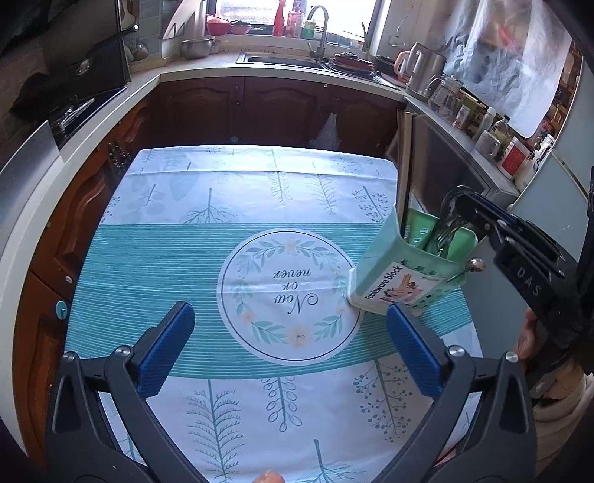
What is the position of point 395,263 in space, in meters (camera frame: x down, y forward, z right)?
(0.030, 0.214, 0.106)

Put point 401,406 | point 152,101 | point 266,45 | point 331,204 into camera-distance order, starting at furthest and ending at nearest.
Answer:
point 266,45 → point 152,101 → point 331,204 → point 401,406

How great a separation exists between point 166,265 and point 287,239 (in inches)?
7.32

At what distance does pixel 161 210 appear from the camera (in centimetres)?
34.8

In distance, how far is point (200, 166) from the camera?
432 millimetres

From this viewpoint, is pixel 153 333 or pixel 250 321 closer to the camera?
pixel 153 333

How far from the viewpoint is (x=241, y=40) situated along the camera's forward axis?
0.948m

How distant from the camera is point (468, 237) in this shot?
9.03 inches

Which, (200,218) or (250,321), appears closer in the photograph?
(250,321)

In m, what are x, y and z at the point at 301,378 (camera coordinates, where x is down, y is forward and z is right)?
(0.170, 0.229, 0.012)

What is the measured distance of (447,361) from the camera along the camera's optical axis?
6.1 cm

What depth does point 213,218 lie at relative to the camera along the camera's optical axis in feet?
1.164

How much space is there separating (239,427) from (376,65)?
164.6cm

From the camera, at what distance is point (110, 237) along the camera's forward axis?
0.296 metres

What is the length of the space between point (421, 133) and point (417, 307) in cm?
84.0

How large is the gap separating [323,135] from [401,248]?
908 millimetres

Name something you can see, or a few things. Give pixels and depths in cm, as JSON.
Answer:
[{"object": "mint-green utensil holder", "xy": [408, 268], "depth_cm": 20.9}, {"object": "table", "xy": [167, 260], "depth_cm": 29.5}, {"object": "grey cabinet", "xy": [453, 167], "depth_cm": 65.6}, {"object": "sink", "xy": [282, 60], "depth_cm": 95.7}, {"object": "kettle", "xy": [423, 67], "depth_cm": 75.5}]

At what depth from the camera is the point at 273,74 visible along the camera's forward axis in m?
0.735
